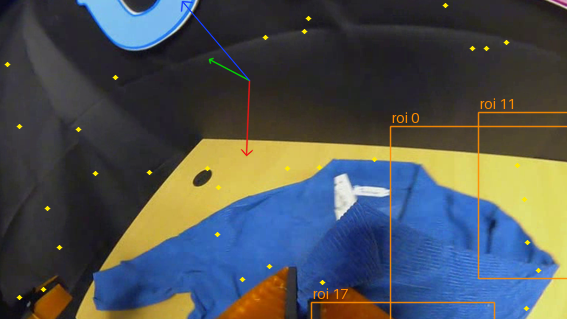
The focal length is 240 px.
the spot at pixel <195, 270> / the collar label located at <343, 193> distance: 290 mm.
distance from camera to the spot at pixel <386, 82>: 282 mm.
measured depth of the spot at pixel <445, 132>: 304 mm.
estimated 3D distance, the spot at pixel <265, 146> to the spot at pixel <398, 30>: 393 mm.
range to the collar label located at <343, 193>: 369 mm.
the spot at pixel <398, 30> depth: 210 mm.
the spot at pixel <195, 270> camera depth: 339 mm.
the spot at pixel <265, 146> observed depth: 536 mm.
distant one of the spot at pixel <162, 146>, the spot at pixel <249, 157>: The spot at pixel <162, 146>.
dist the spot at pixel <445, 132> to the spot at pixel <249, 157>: 402 mm.
